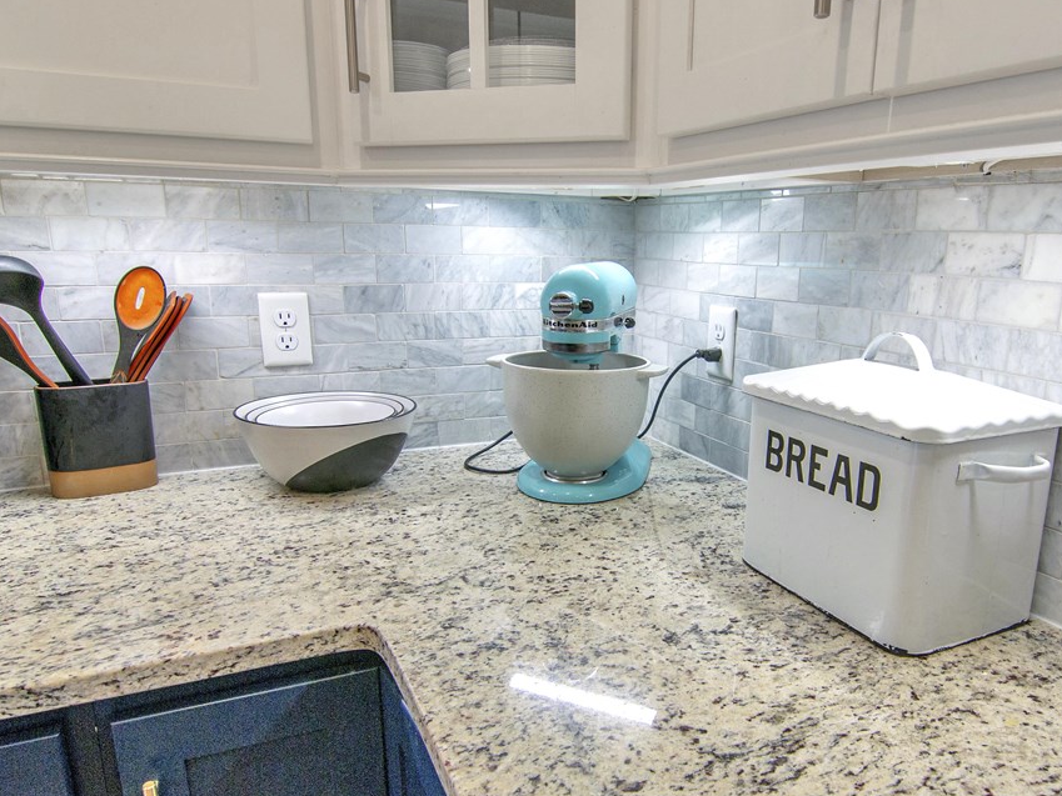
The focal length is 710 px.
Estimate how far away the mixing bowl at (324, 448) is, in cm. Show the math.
Edge pixels: (233, 412), (415, 412)
Actual span: about 29.3 cm
Span in pixels = 415 - 233 = 182 px
Distance from the camera = focal length * actual span / span in pixels = 710 * 29.3 / 182 = 114.3 cm
